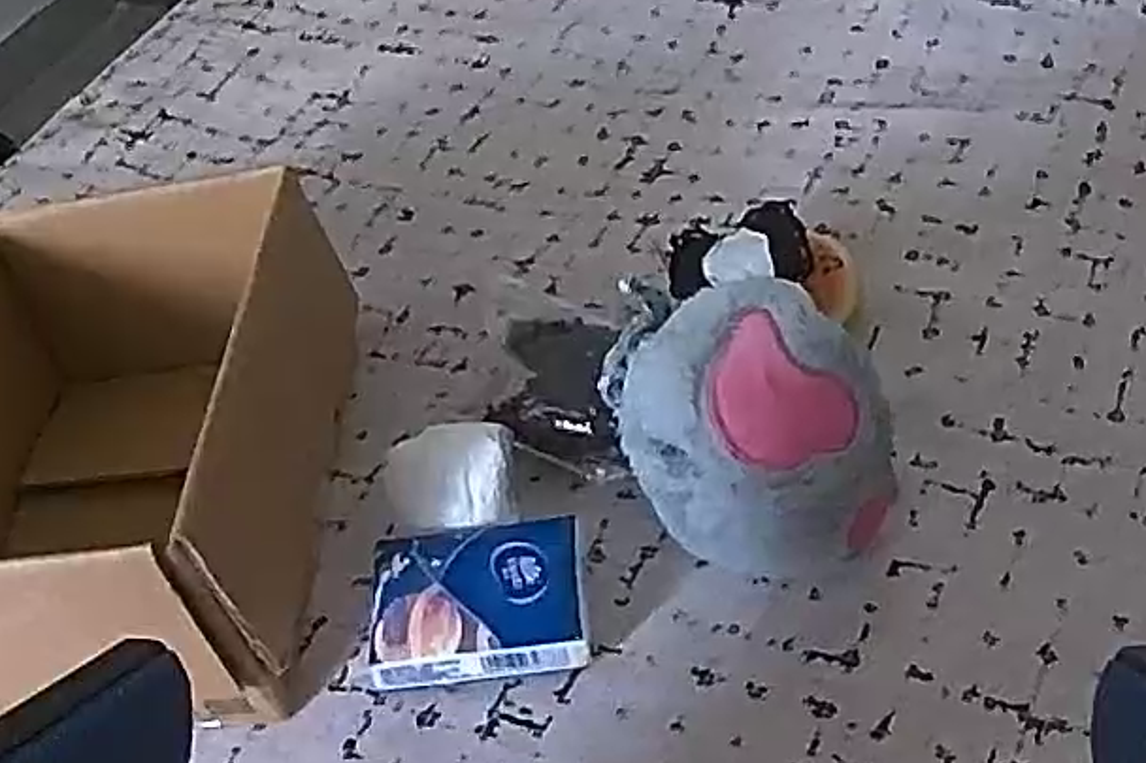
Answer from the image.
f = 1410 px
Quick one: the blue tissue pack wider than 4 in? Answer yes or no. -> No
Relative to the blue tissue pack at (475, 605), where is the brown cardboard box at (98, 436) along the camera's left/right, up/down and forward/back axes? I need it in inches. No need to be exact. Count right and down and forward as positive. -> (-7, -2, +5)
